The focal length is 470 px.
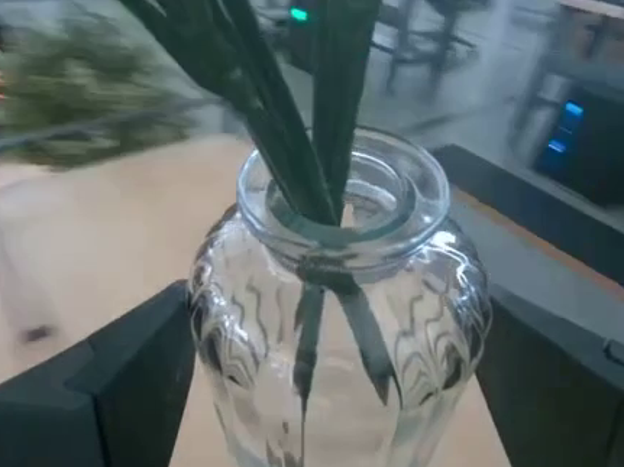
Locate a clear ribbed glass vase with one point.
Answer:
(326, 331)

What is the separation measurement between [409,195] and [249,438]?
0.059 m

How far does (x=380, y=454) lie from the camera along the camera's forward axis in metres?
0.094

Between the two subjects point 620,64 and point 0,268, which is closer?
point 0,268

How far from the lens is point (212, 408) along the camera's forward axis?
35.9 cm

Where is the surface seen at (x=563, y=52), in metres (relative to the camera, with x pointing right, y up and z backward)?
(1.488, 1.074, -2.862)

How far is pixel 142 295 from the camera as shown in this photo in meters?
0.435

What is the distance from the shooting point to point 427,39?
3359mm

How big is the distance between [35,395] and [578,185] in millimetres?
2959

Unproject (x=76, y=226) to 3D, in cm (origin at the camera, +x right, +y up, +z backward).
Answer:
(-25.8, 0.8, -49.6)

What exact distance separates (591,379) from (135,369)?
6.4 cm

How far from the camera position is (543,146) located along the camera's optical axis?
273.2cm

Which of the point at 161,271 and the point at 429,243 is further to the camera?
the point at 161,271

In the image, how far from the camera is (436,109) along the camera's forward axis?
3149mm

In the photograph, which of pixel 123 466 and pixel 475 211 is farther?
pixel 475 211

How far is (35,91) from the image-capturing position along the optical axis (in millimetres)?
376

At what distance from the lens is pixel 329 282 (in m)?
0.084
